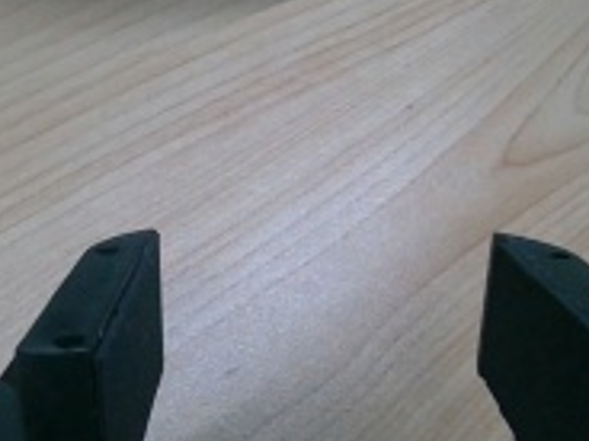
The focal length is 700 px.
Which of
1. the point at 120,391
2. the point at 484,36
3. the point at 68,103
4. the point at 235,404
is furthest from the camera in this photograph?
the point at 484,36

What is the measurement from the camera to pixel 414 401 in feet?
0.419

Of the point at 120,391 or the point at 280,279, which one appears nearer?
the point at 120,391

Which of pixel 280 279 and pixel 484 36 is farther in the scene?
pixel 484 36

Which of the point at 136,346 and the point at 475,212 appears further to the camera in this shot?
the point at 475,212

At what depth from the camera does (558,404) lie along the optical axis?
81 mm

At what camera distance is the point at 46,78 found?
17.1 centimetres

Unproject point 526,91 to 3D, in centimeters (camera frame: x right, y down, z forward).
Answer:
(6.0, -3.4, 18.6)

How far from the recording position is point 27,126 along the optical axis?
0.527 ft

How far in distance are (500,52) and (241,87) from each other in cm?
7.3

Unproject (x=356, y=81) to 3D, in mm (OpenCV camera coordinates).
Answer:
(16, -36, 182)

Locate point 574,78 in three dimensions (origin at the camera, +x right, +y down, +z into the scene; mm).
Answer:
(74, -38, 191)

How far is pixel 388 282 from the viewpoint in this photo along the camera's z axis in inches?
5.66

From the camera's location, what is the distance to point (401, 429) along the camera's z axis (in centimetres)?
12.4

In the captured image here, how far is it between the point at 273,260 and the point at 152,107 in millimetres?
53

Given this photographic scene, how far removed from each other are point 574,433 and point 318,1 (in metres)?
0.154

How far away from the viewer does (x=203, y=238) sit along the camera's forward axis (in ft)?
0.479

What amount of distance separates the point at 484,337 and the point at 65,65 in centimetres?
12.7

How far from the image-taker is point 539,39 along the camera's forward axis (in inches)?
7.89

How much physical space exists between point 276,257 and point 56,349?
79 mm

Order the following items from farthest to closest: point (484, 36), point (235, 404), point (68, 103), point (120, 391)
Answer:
point (484, 36)
point (68, 103)
point (235, 404)
point (120, 391)

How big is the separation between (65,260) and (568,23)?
0.157 m

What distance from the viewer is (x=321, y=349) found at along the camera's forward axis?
0.434 ft
